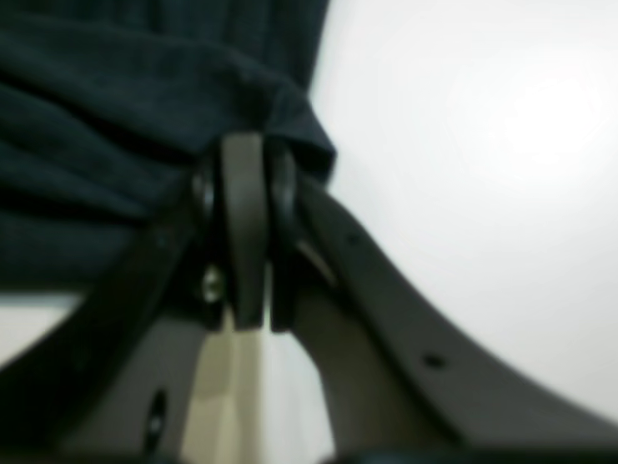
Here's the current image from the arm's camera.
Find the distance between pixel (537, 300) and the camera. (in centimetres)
About 12.7 centimetres.
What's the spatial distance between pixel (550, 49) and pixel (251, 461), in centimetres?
About 13.7 centimetres.
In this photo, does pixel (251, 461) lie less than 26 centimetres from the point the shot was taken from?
Yes.
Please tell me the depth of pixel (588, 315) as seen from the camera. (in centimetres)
About 12.7 centimetres.
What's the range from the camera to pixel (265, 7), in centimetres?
About 12.9 centimetres.
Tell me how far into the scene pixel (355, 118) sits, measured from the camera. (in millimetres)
About 129 millimetres.
